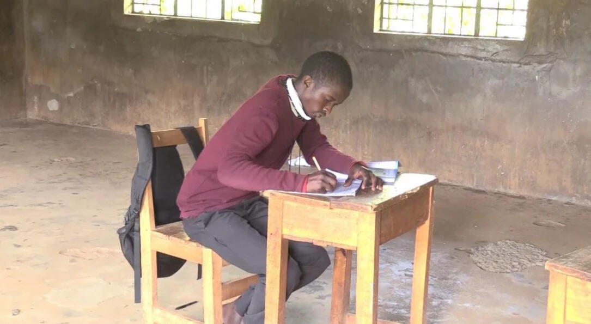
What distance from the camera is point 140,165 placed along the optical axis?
2.87 metres

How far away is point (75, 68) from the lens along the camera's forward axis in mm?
8242

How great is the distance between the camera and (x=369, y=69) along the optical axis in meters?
6.38

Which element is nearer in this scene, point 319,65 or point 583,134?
point 319,65

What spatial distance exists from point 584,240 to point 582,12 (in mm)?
1775

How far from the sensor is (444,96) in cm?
606

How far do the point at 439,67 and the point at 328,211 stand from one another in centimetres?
395

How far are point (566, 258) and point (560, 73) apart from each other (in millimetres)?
4043

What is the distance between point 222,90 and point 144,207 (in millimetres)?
4459

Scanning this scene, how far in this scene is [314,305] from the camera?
3.46 metres

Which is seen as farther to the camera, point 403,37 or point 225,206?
point 403,37

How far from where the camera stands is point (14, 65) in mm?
8531

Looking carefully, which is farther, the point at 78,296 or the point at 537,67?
the point at 537,67

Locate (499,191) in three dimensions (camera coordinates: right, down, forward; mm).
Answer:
(1602, 231, 5914)

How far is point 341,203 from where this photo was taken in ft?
7.57

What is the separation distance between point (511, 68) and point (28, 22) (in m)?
5.52

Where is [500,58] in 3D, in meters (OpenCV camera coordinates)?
(1.58, -0.80, 5.78)

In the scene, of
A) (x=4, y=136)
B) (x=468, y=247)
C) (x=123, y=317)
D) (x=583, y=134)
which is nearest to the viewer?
(x=123, y=317)

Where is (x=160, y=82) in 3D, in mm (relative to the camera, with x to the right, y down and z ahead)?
(-1380, -812, 7684)

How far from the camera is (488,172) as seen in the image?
5957mm

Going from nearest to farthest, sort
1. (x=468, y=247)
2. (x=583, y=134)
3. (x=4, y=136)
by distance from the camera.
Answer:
(x=468, y=247), (x=583, y=134), (x=4, y=136)

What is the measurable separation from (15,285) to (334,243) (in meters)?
1.91

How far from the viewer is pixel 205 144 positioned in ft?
10.3
